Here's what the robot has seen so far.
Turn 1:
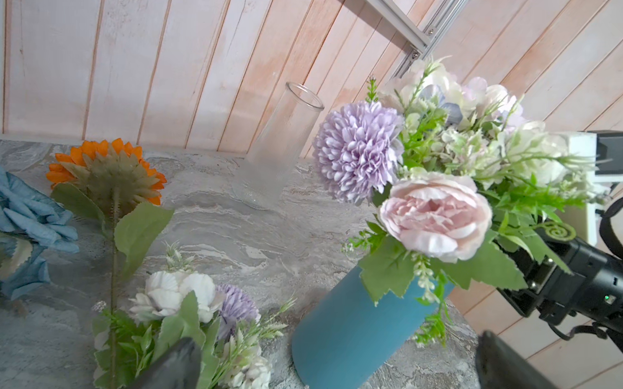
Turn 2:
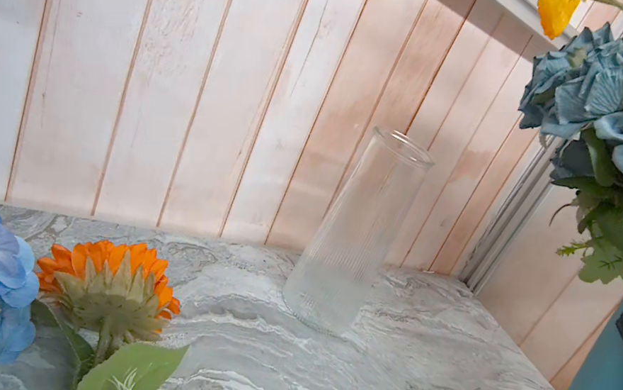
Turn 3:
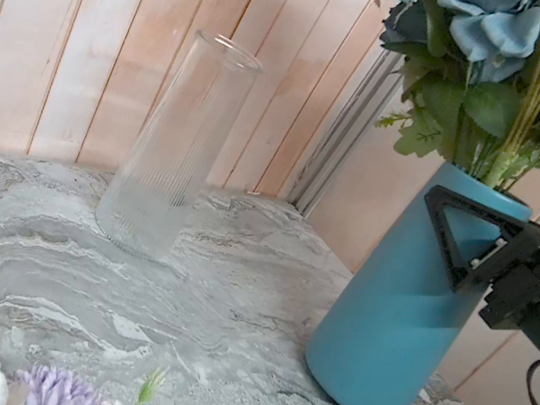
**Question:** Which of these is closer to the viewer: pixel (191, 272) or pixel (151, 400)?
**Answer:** pixel (151, 400)

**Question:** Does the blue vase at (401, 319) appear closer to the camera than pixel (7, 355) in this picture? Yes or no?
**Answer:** no

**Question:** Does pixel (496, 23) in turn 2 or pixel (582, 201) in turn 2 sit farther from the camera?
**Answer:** pixel (496, 23) in turn 2

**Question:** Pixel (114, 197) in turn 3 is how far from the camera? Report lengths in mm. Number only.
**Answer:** 489

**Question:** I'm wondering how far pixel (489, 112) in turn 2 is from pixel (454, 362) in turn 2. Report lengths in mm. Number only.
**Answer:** 343

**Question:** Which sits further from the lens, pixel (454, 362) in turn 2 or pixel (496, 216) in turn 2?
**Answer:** pixel (496, 216) in turn 2

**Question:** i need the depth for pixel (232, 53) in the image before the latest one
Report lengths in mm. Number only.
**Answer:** 516

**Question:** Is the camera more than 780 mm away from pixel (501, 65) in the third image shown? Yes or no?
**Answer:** no

